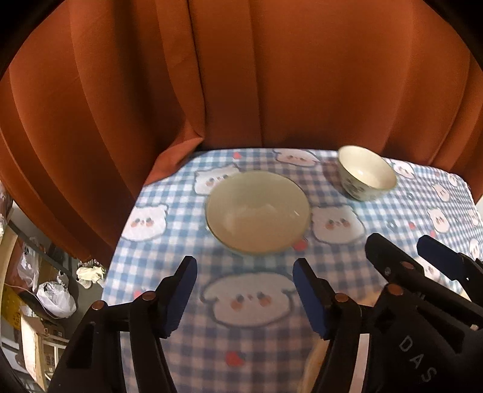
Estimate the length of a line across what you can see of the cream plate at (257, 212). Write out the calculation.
True span ≈ 12.2 cm
Opposite edges: (206, 220), (309, 204)
Span in pixels = sqrt((309 - 206)^2 + (220 - 204)^2) = 104 px
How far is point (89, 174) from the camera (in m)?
0.353
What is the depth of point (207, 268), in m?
0.240
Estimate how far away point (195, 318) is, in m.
0.198
